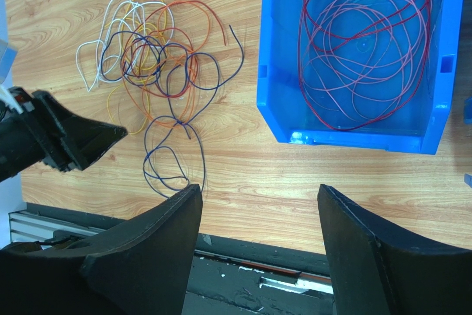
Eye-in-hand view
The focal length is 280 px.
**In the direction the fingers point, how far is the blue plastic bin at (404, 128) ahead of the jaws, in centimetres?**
13.4

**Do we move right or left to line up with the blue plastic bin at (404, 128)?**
right

